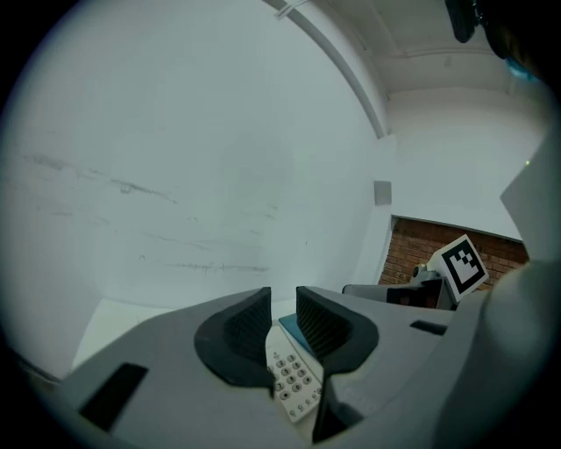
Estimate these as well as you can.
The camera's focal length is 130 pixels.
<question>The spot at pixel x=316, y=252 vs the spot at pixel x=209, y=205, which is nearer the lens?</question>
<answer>The spot at pixel x=209, y=205 sits closer.</answer>
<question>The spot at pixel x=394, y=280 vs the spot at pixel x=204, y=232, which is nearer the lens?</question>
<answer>The spot at pixel x=204, y=232 sits closer.</answer>
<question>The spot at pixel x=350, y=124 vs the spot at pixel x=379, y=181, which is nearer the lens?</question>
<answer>The spot at pixel x=350, y=124 sits closer.</answer>
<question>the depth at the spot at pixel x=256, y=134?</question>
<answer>33.6cm or so.</answer>
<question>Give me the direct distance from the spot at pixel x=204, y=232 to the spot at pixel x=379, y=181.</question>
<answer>Approximately 124.0cm.</answer>
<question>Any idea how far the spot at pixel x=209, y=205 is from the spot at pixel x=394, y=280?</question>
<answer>About 149.1cm apart.</answer>
